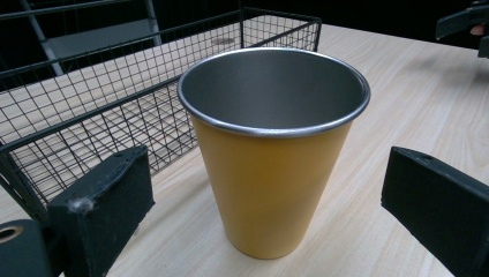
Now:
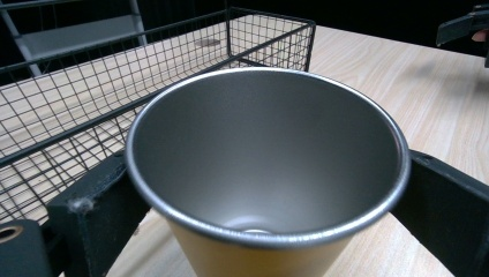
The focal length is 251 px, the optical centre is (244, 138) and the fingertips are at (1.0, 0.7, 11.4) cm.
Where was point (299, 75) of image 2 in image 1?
[300, 53]
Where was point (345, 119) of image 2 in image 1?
[333, 83]
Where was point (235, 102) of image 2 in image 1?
[249, 74]
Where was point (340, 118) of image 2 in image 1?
[330, 82]
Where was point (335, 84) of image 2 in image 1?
[327, 58]
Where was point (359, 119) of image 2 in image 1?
[343, 81]
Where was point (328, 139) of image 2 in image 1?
[321, 100]
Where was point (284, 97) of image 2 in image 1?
[287, 69]
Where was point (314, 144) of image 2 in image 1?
[311, 107]
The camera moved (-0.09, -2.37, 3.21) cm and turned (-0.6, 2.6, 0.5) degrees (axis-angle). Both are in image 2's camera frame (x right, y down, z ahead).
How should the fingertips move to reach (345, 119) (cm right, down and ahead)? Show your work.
In image 1: (333, 83)
Lens distortion: small
Without the rotation = (333, 83) rotated by (0.6, -2.6, -0.5) degrees = (320, 80)
Parallax in y = 80 - 119 = -39 px
Pixels from centre = 80 - 138 = -58 px
Depth = (focal length × move down - pixels from centre × move ahead) / parallax = (251 × (-2.37) - (-58) × 3.21) / (-39) = (-594.87 - (-186.18)) / (-39) = -408.69 / (-39) = 10.5 cm
Right of the camera = (x - centre x) × depth / focal length = (345 - 244) × 10.5 / 251 = 4.2 cm
Down from the camera = (y - centre y) × depth / focal length = (119 - 138) × 10.5 / 251 = -0.8 cm
Offset = (right, down, depth) - fingertips = (4.2, -0.8, 10.5) - (1.0, 0.7, 11.4) = (3.2, -1.5, -0.9) cm
If I closed now, would that point be between the fingertips? maybe
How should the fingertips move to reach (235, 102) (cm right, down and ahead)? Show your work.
In image 1: (249, 74)
Lens distortion: small
Without the rotation = (249, 74) rotated by (0.6, -2.6, -0.5) degrees = (237, 71)
Parallax in y = 71 - 102 = -31 px
Pixels from centre = 71 - 138 = -67 px
Depth = (focal length × move down - pixels from centre × move ahead) / parallax = (251 × (-2.37) - (-67) × 3.21) / (-31) = (-594.87 - (-215.07)) / (-31) = -379.8 / (-31) = 12.3 cm
Right of the camera = (x - centre x) × depth / focal length = (235 - 244) × 12.3 / 251 = -0.4 cm
Down from the camera = (y - centre y) × depth / focal length = (102 - 138) × 12.3 / 251 = -1.8 cm
Offset = (right, down, depth) - fingertips = (-0.4, -1.8, 12.3) - (1.0, 0.7, 11.4) = (-1.4, -2.5, 0.9) cm
If I closed now, would that point be between the fingertips? no
